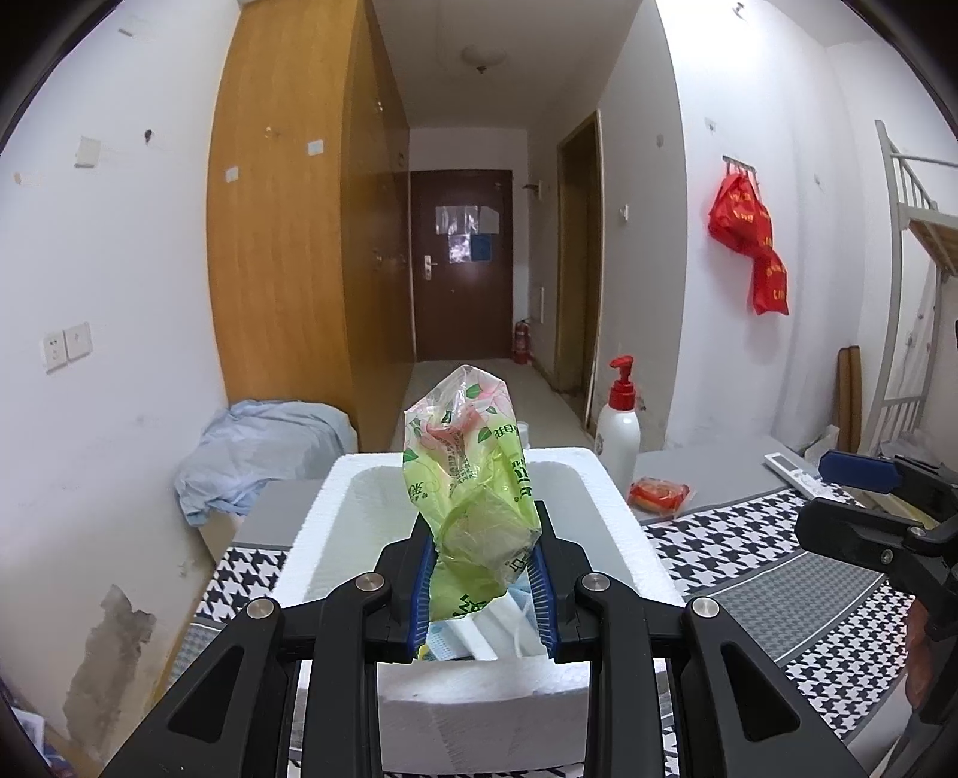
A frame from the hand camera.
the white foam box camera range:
0.101 m.
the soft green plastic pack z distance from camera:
0.113 m.
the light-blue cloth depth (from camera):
1.082 m.
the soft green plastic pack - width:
0.037 m.
